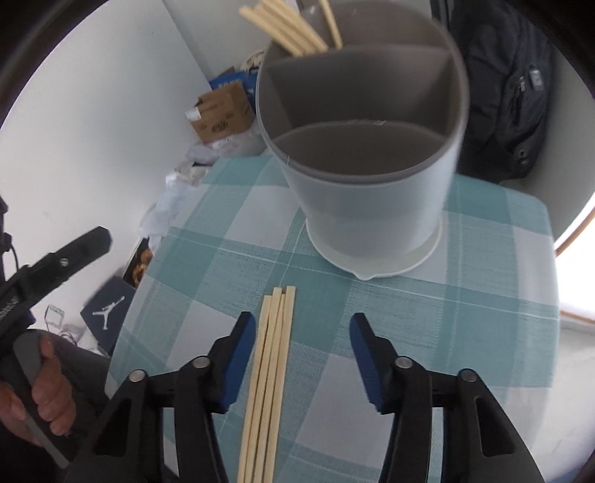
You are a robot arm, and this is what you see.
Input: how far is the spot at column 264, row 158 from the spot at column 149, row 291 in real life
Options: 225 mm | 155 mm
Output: 225 mm
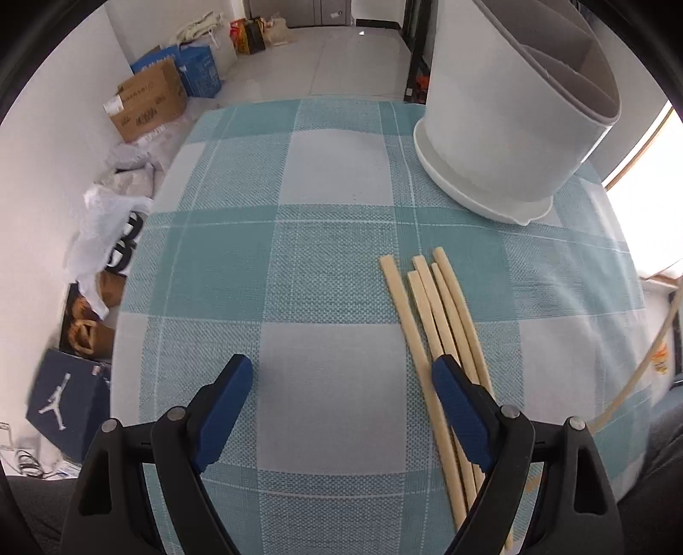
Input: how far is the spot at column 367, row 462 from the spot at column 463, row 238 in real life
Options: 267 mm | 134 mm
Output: 134 mm
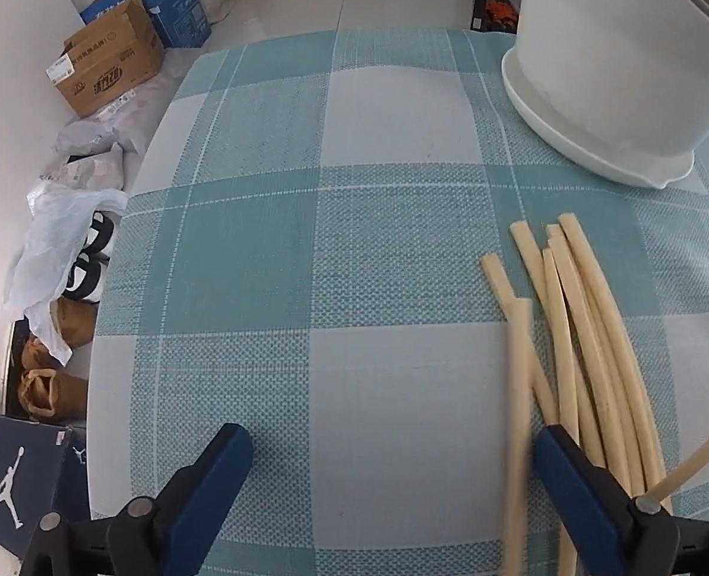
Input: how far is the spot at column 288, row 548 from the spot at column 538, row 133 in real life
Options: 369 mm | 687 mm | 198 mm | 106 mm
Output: 198 mm
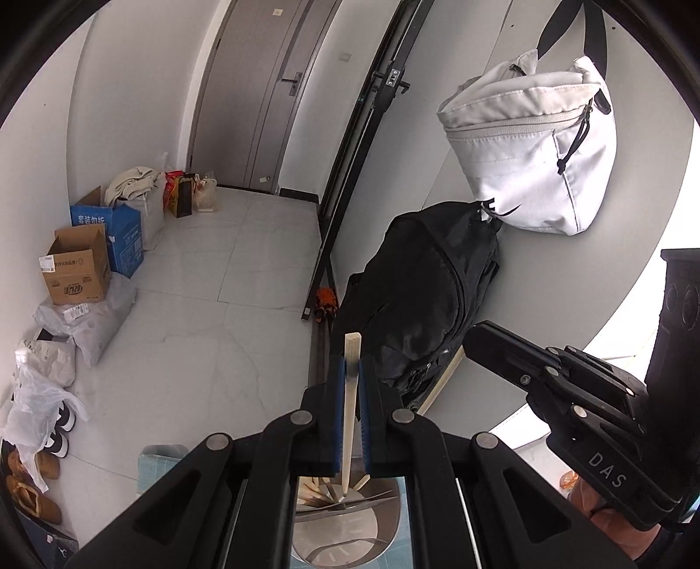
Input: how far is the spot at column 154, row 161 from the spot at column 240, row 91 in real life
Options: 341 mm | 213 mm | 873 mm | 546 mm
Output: 873 mm
